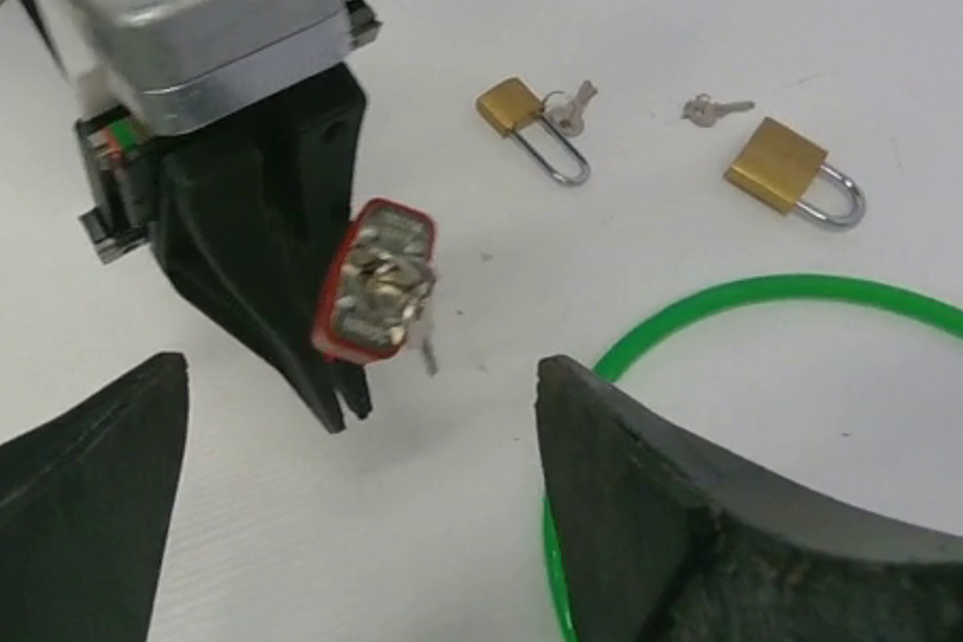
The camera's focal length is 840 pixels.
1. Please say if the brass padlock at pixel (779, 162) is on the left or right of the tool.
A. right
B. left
A. right
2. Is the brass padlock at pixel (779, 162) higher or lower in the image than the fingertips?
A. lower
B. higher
B. higher
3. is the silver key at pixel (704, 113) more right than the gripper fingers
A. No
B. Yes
B. Yes
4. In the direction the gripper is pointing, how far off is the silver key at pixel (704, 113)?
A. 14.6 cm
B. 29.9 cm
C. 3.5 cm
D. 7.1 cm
B. 29.9 cm
